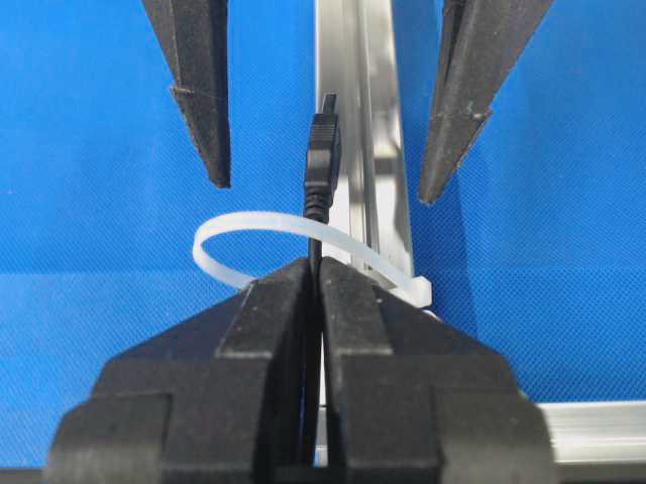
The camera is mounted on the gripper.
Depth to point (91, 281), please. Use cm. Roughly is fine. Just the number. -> 23
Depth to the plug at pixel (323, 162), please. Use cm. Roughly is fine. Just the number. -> 17
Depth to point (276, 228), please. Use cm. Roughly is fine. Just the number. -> 15
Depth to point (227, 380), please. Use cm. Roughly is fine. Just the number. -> 8
